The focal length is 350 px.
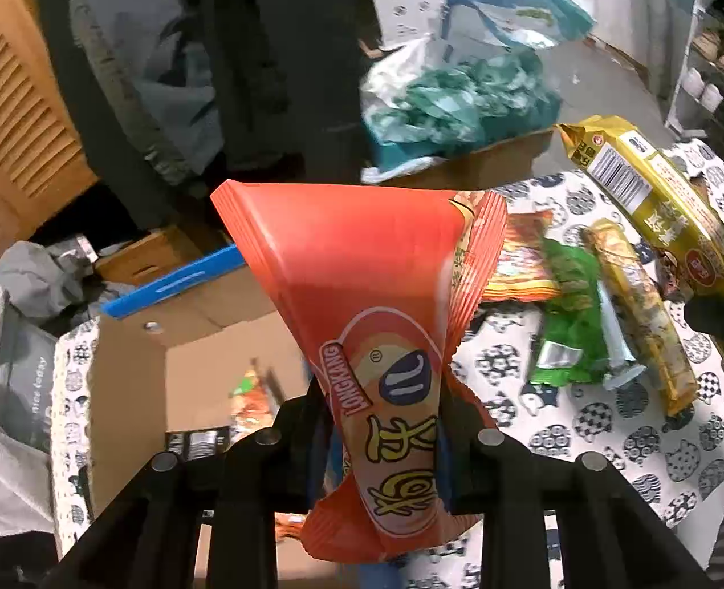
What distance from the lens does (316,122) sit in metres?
0.417

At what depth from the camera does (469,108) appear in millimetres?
408

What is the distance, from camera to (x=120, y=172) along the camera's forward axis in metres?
0.488

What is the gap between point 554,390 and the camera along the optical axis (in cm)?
27.2

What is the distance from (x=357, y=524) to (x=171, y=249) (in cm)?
85.0

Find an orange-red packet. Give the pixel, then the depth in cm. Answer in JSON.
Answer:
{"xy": [521, 261], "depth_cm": 25.8}

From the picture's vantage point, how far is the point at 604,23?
3.258ft

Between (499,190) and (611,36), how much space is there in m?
1.689

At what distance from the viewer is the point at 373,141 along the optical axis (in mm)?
477

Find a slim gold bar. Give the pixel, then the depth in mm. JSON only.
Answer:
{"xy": [635, 318], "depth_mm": 257}

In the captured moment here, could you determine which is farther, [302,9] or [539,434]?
[302,9]

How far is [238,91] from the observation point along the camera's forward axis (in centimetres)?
47.3

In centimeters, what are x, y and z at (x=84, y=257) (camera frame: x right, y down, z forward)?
(-74.4, -8.8, 71.2)

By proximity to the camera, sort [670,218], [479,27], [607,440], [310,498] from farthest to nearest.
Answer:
[479,27] → [607,440] → [670,218] → [310,498]

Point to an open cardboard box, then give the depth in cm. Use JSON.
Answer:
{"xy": [139, 386], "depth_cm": 31.8}

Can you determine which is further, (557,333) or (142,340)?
(142,340)

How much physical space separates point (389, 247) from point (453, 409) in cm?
4.7

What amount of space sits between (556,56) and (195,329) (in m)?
0.616

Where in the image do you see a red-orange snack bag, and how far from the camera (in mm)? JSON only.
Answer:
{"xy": [373, 295], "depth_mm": 84}

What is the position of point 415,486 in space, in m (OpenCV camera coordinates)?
(0.015, 0.055, 0.089)

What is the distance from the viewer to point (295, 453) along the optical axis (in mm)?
77

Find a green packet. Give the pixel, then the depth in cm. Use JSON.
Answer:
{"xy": [573, 306], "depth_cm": 25.4}
